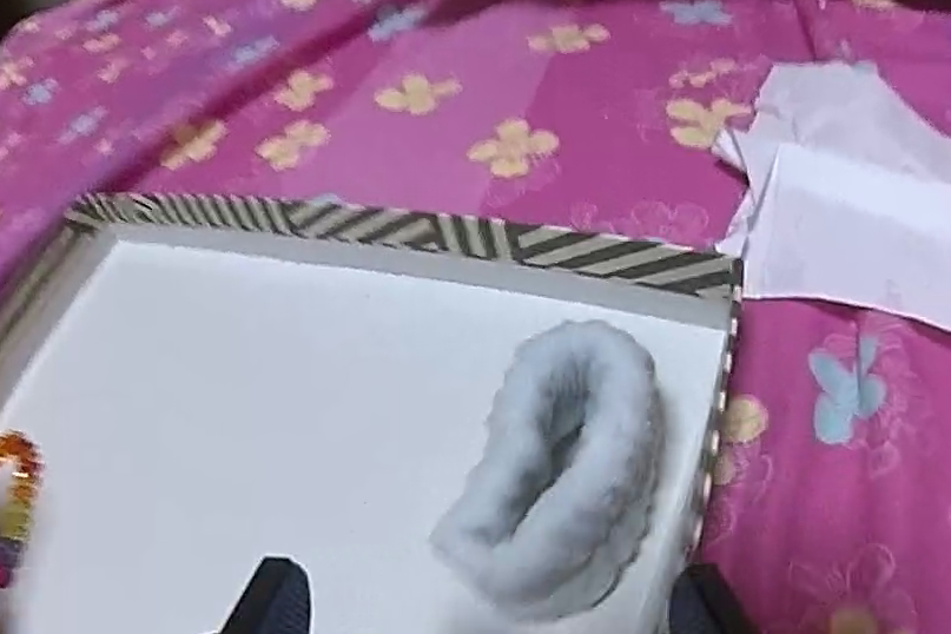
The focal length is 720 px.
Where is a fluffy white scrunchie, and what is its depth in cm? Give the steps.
Position in the image: (545, 526)
Edge pixels: (504, 609), (629, 336)
Size in pixels = sqrt((629 - 504)^2 + (609 - 336)^2) = 300 px
Real size: about 7.8 cm
Distance from the camera = focal length * real size / size in pixels = 720 * 7.8 / 300 = 18.7 cm
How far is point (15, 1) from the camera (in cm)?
130.0
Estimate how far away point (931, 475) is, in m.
0.192
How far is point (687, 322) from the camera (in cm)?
24.3
